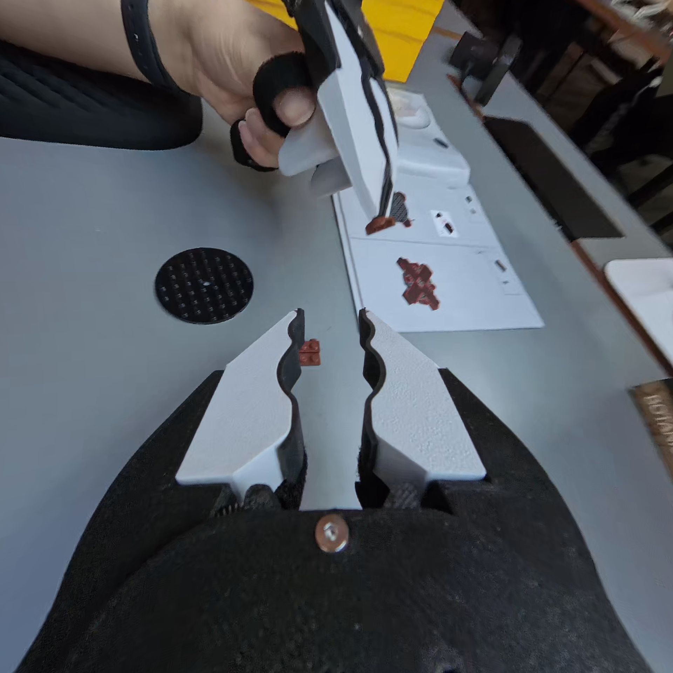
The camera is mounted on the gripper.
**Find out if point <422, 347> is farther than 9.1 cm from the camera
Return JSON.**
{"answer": true}

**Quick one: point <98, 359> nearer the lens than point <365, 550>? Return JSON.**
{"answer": false}

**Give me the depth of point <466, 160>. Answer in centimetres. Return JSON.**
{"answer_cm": 36}

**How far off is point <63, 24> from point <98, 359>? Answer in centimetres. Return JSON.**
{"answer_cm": 24}

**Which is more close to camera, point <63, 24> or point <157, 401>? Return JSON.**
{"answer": "point <157, 401>"}

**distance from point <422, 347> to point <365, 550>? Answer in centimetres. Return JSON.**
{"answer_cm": 19}

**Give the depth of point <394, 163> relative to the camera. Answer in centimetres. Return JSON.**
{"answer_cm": 15}

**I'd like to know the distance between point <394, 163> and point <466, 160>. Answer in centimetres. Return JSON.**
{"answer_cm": 29}

